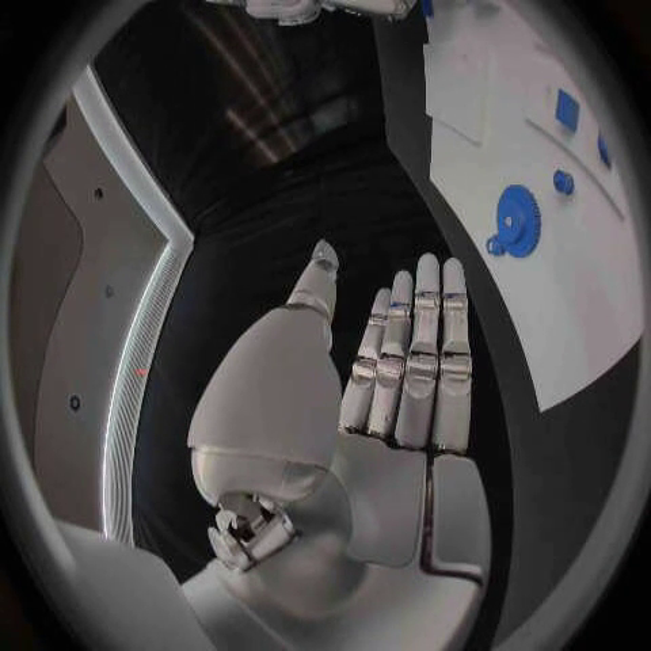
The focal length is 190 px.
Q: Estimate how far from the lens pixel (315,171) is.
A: Close to 119.6 cm.
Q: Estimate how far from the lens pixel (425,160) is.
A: Close to 27.0 cm.
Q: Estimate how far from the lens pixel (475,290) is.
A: Close to 22.7 cm.
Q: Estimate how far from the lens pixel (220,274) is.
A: Close to 115.2 cm.
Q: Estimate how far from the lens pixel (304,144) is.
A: Close to 104.0 cm.
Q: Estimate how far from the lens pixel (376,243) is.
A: Close to 86.6 cm.
